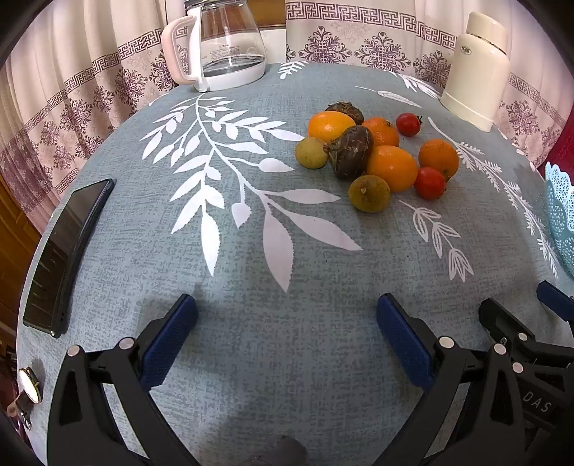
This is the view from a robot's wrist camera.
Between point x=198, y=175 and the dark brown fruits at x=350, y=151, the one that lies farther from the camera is point x=198, y=175.
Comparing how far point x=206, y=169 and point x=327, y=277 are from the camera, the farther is point x=206, y=169.
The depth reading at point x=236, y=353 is 9.5 cm.
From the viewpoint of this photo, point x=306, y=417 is 7.5 cm away.
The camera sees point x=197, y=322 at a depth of 10.4 cm.
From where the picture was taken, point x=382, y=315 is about 9.8 cm away.
